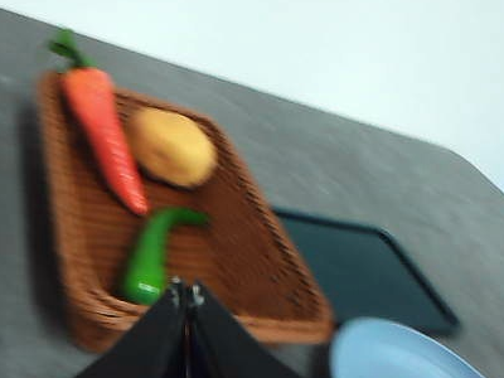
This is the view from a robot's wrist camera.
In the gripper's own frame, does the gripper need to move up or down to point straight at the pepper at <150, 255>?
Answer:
It's down.
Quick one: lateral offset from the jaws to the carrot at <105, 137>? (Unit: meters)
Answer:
From here, 0.068 meters to the left.
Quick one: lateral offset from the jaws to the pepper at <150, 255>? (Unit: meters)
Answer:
From here, 0.025 meters to the left.
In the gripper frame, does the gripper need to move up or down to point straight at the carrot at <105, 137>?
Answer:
The gripper should go down.
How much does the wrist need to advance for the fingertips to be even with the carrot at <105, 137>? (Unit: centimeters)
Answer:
34.3 centimeters more.
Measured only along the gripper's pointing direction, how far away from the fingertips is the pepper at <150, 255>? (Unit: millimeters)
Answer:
About 240 millimeters along the axis.
